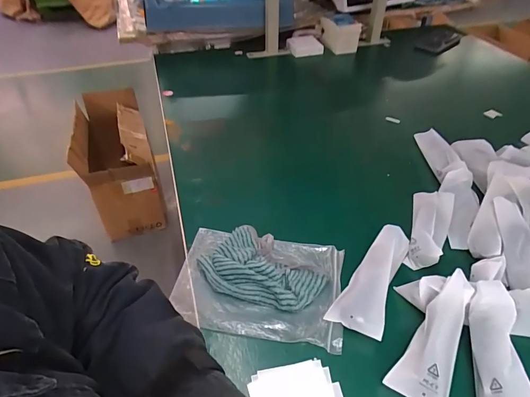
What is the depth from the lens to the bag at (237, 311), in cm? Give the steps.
Edge pixels: (169, 296), (342, 330)
Real span parallel to the image plane: about 22.0 cm
Span in the image = sqrt((342 - 169)^2 + (330 - 296)^2) = 176 px
Focal length: about 360 px
Depth = focal length * real span / span in the image = 360 * 22.0 / 176 = 45.0 cm
